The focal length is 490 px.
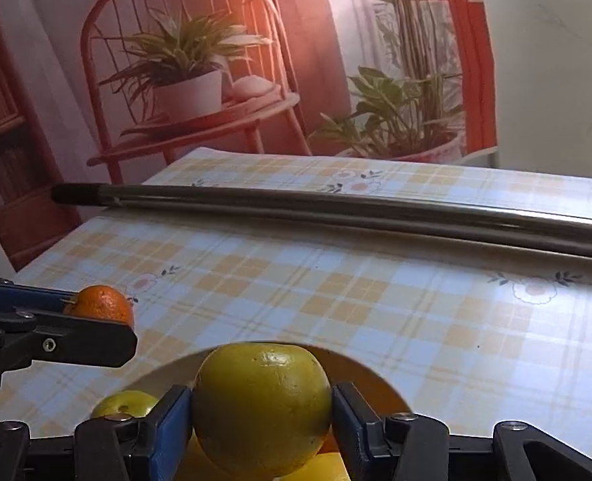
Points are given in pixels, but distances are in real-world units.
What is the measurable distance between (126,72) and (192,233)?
594 mm

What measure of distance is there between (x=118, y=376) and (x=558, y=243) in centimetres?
32.8

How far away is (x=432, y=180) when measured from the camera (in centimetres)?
48.6

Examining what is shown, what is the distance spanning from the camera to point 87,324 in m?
0.19

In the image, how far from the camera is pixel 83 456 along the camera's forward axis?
0.247ft

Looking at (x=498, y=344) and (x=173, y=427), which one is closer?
(x=173, y=427)

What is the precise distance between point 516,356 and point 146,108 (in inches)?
35.19

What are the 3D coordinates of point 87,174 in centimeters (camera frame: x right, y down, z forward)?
(-44.1, -14.7, 100.1)

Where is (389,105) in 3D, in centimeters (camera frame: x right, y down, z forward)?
(21.3, -30.6, 109.3)

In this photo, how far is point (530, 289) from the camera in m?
0.31

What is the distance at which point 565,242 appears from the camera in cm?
32.2

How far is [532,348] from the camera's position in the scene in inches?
10.67

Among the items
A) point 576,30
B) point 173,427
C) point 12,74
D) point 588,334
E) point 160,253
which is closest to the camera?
point 173,427

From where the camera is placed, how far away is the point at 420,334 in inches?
12.04

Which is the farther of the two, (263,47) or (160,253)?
(263,47)

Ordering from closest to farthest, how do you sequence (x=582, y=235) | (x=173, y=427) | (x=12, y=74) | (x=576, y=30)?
1. (x=173, y=427)
2. (x=582, y=235)
3. (x=12, y=74)
4. (x=576, y=30)

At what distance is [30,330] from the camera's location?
165mm

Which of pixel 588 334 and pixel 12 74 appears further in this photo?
pixel 12 74

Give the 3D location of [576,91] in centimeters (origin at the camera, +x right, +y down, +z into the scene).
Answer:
(76.8, -41.7, 117.2)

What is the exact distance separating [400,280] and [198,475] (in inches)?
8.10

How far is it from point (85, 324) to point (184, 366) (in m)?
0.11

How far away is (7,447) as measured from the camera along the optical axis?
7.2cm

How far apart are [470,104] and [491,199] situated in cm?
80.6
